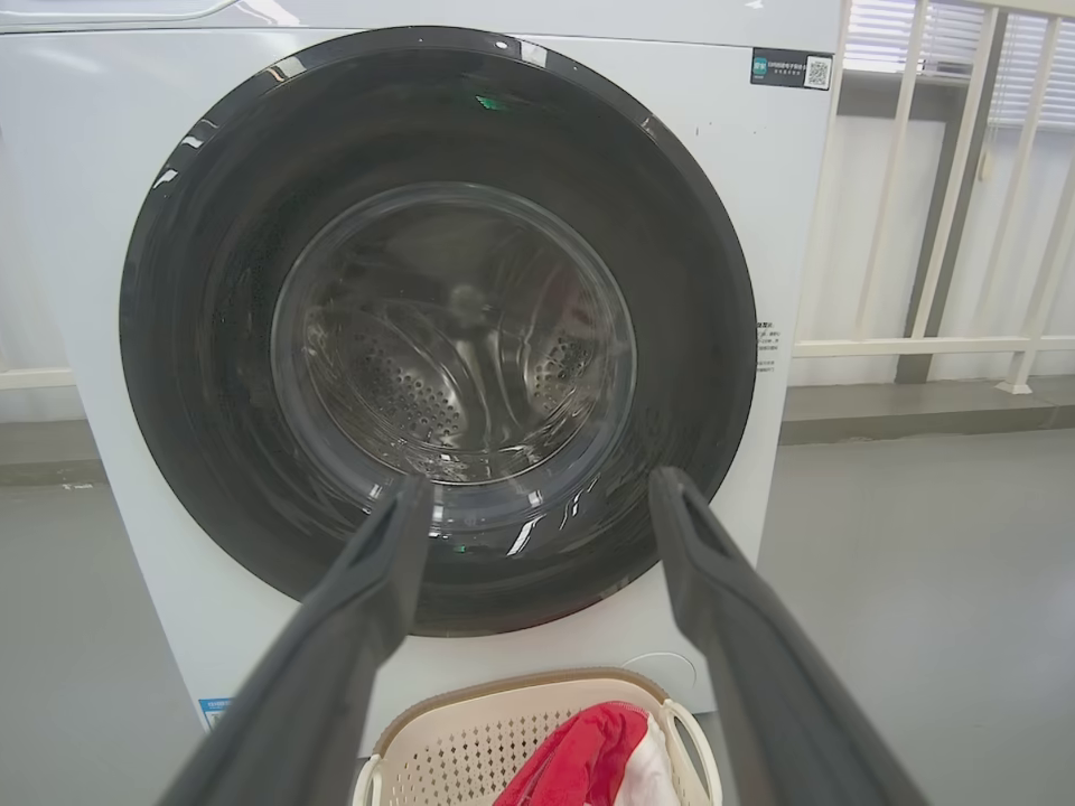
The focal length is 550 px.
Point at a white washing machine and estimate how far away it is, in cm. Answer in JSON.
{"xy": [418, 222], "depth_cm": 42.3}
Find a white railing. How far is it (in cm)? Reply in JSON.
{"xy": [985, 331], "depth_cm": 159.6}
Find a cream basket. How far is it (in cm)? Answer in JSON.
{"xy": [457, 746], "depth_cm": 54.9}
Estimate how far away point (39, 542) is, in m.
1.02
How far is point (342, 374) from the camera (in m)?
0.49
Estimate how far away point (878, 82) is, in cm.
132.7
